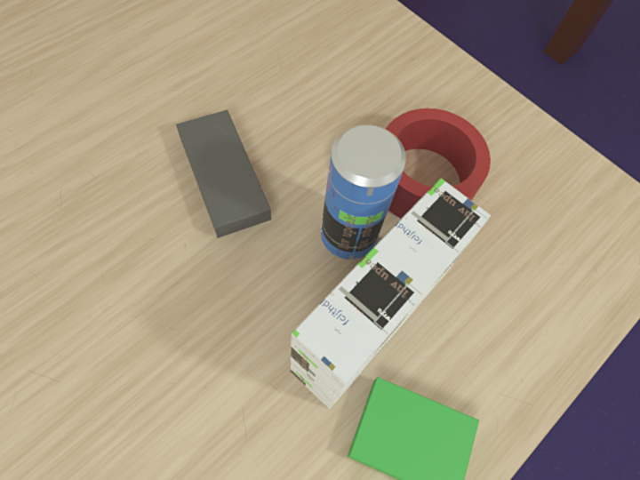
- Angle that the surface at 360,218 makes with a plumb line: 0 degrees
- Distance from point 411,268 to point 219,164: 23.0 cm
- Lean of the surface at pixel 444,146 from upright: 0 degrees
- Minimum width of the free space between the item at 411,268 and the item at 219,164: 11.0 cm
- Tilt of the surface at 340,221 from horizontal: 90 degrees
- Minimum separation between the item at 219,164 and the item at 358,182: 4.7 cm
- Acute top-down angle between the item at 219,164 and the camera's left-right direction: 67 degrees
